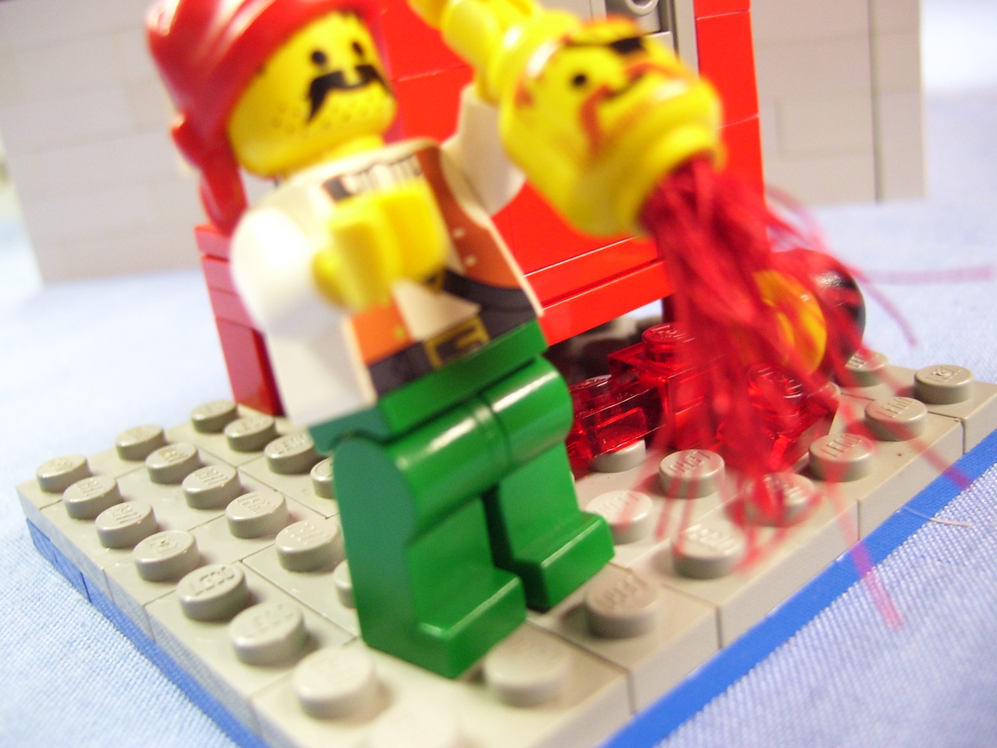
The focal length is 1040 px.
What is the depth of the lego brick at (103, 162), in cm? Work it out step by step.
Edge pixels: (36, 173), (183, 160)
Real size ≈ 3.0 cm
Size in pixels = √((183 - 36)² + (173 - 160)²) = 148 px
Depth = focal length · real size / size in pixels = 1040 · 3.0 / 148 = 21.1 cm
